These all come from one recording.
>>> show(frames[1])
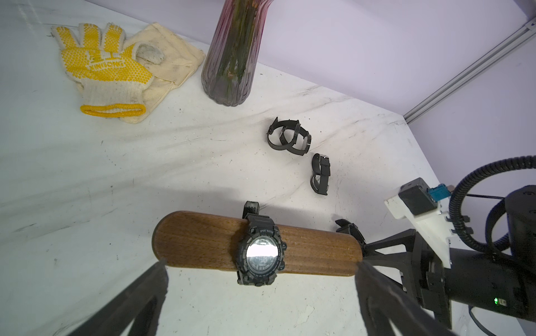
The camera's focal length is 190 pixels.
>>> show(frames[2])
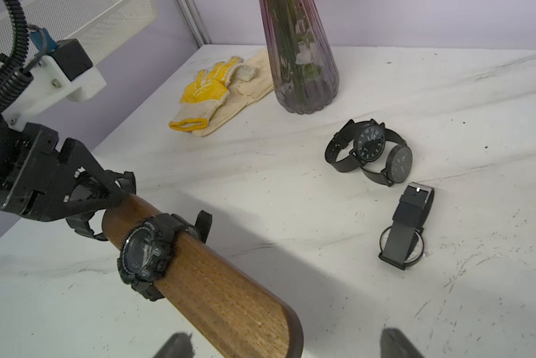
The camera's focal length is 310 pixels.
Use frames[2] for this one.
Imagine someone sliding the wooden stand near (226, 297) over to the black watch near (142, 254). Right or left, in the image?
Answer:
left
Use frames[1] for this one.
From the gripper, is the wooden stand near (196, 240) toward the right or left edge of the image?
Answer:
left
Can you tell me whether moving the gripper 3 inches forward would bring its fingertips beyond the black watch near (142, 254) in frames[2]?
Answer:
no
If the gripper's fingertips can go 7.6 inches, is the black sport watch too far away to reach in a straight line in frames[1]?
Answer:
no
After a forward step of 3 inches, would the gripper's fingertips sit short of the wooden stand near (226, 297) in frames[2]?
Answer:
yes
